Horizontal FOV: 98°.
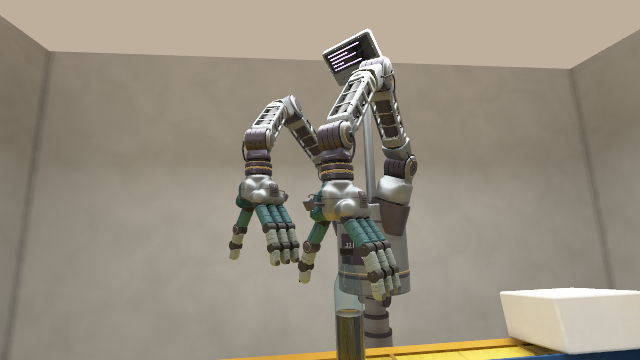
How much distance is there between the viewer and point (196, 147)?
2476 mm

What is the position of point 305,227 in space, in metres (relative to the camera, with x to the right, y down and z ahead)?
(-0.127, 0.417, 2.455)

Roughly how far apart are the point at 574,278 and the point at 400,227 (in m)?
2.531

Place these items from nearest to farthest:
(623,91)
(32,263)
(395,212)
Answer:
(395,212) → (32,263) → (623,91)

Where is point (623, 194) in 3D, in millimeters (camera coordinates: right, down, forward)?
(2761, 132, 2544)

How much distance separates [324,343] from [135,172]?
214.8 centimetres

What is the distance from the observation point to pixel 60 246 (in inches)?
88.08

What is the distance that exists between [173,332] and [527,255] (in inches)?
124.75

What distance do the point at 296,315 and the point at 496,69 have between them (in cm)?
311.9

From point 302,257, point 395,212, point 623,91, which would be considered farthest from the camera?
point 623,91

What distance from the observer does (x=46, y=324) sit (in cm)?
213.9

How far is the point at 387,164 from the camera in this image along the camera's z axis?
4.309 feet

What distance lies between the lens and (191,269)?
2.306m

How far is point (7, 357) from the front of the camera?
2.079 metres

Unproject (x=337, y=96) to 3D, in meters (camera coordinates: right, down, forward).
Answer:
(0.168, -0.804, 2.692)

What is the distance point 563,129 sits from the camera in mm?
2883

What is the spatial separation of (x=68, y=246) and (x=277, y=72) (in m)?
2.283

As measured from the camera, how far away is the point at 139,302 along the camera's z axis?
2.227 meters

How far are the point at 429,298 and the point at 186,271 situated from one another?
2.088 m

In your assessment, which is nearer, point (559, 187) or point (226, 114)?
point (226, 114)

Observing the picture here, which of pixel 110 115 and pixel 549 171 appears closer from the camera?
pixel 110 115

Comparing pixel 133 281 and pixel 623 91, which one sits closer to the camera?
pixel 133 281

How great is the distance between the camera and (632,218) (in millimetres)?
2479
